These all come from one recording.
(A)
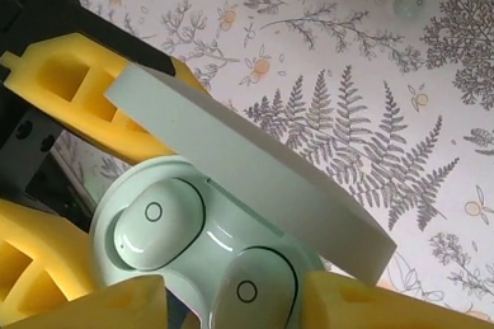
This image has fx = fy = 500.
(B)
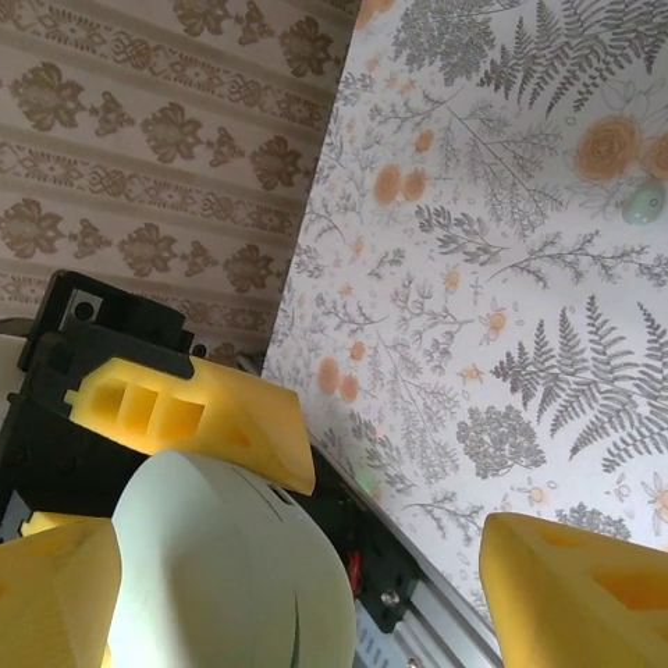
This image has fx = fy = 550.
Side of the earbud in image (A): left.
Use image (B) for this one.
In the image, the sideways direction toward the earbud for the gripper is right.
